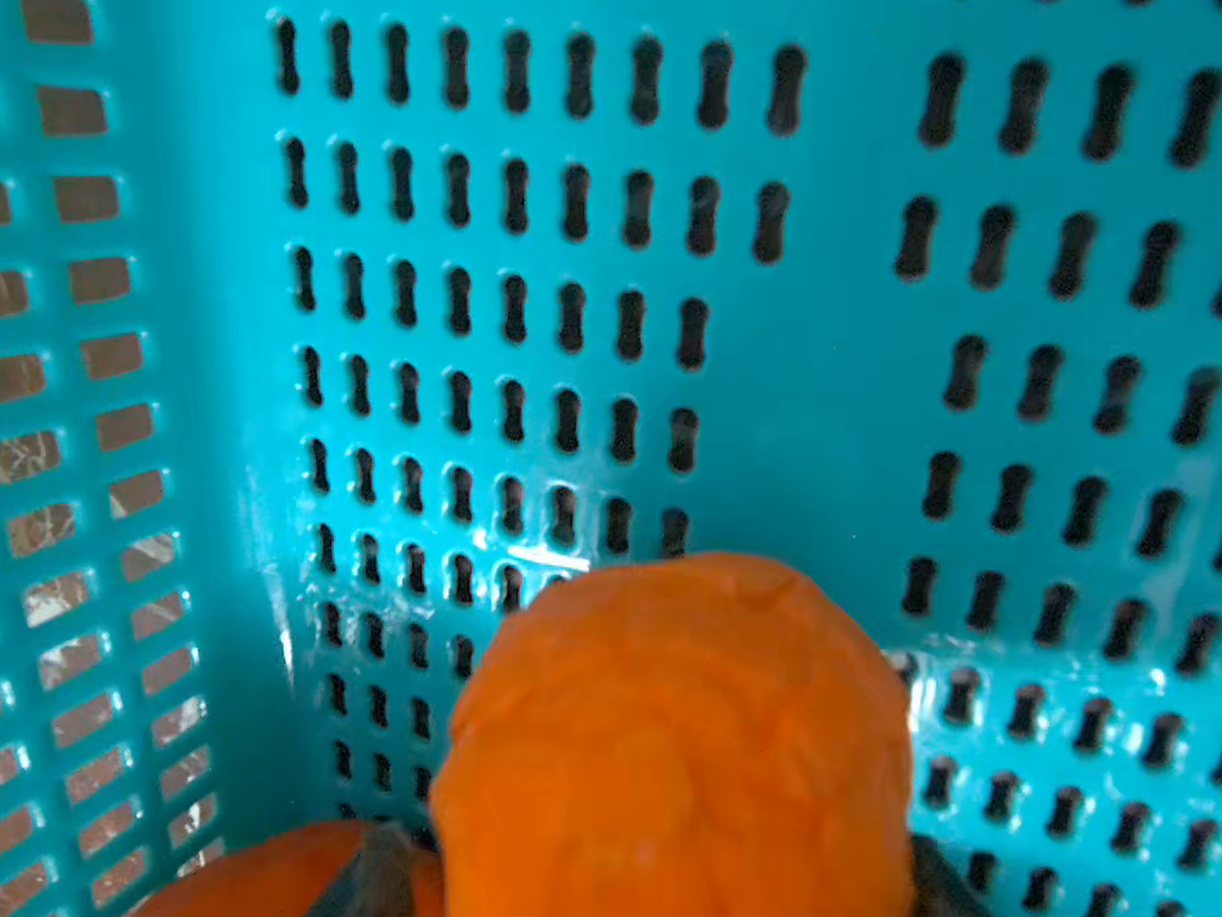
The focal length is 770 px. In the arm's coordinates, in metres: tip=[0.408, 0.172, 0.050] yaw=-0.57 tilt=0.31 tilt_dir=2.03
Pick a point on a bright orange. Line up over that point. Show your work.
Bright orange: pixel (669, 803)
Spot straight below the gripper: (694, 705)
Gap right in the image ≈ 0.006 m (as if seen from straight overhead; perspective puts the point's pixel left of the landing spot)
Gap up in the image ≈ 0.024 m (as if seen from straight overhead; perspective puts the point's pixel below the landing spot)
Image right, in the arm's axes = (cos(yaw), sin(yaw)) = (cos(-0.57), sin(-0.57)) = (0.842, -0.540)
Image up, in the arm's axes = (-sin(yaw), cos(yaw)) = (0.540, 0.842)
Move = gap right × image right + gap up × image up = 0.006 × (0.842, -0.540) + 0.024 × (0.540, 0.842) = (0.018, 0.017) m
Target = tip + move = (0.408, 0.172) + (0.018, 0.017) = (0.426, 0.189) m
Length of the move = √(0.018² + 0.017²) = 0.025 m
Already lined up (within 0.02 m)? 0.025 ≥ 0.02, so no
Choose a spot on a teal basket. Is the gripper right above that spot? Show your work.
Teal basket: pixel (296, 190)
Spot straight below the gripper: (694, 705)
Gap right in the image ≈ -0.064 m
Gap up in the image ≈ 0.073 m
Image right, in the arm's axes = (cos(yaw), sin(yaw)) = (cos(-0.57), sin(-0.57)) = (0.842, -0.540)
Image up, in the arm's axes = (-sin(yaw), cos(yaw)) = (0.540, 0.842)
Move = gap right × image right + gap up × image up = -0.064 × (0.842, -0.540) + 0.073 × (0.540, 0.842) = (-0.014, 0.096) m
Target = tip + move = (0.408, 0.172) + (-0.014, 0.096) = (0.394, 0.268) m
Length of the move = √((-0.014)² + 0.096²) = 0.097 m
Lined up (within 0.02 m)? 0.097 ≥ 0.02, so no
